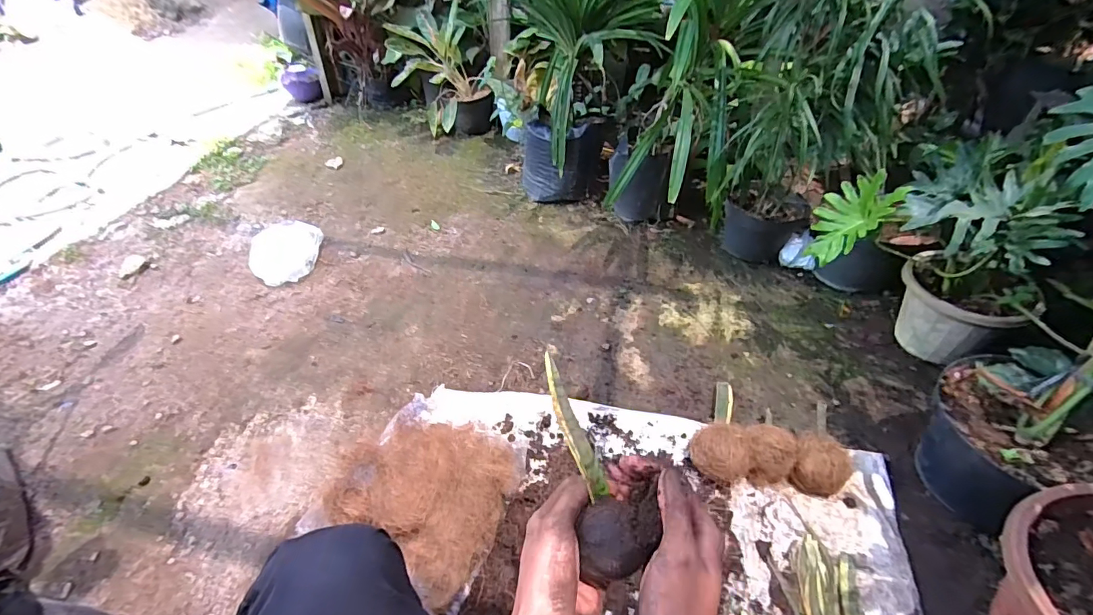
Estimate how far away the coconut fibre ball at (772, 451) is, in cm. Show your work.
Opposite edges: (766, 424), (766, 485)
True span ~ 11.4 cm
Span in the image = 485 - 424 = 61 px
Focal length ~ 470 px
Distance = focal length * true span / span in the image = 470 * 11.4 / 61 = 87.8 cm
